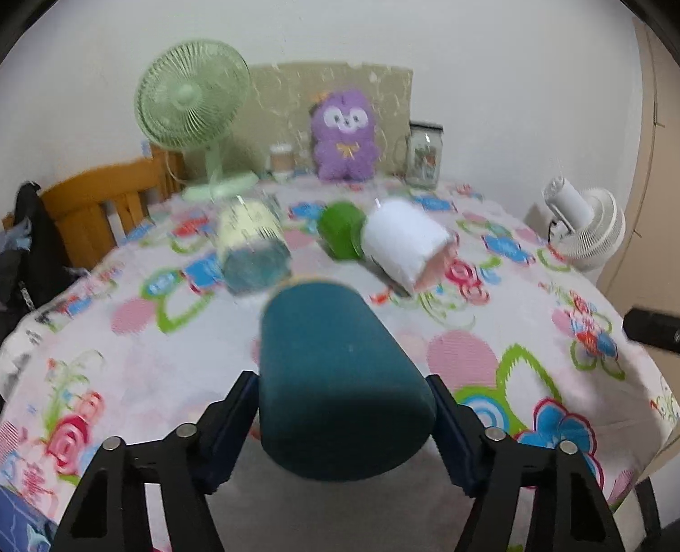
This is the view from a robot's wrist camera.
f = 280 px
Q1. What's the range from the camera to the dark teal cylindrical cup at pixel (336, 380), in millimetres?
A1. 76 mm

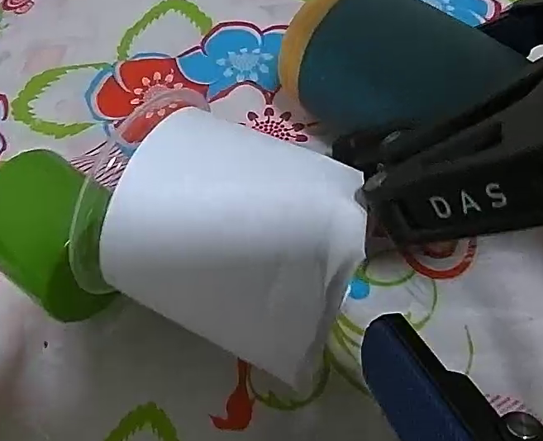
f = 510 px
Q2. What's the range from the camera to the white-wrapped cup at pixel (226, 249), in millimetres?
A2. 133 mm

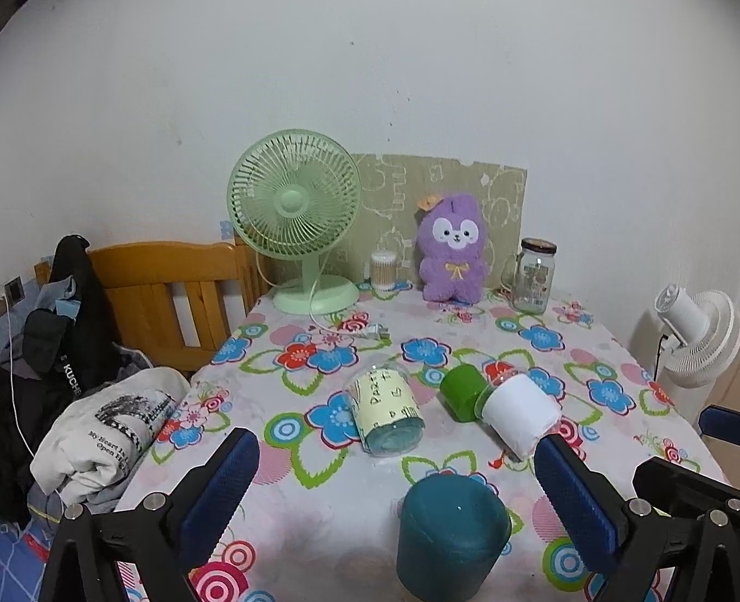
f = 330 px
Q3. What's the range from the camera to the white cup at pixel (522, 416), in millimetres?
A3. 282 mm

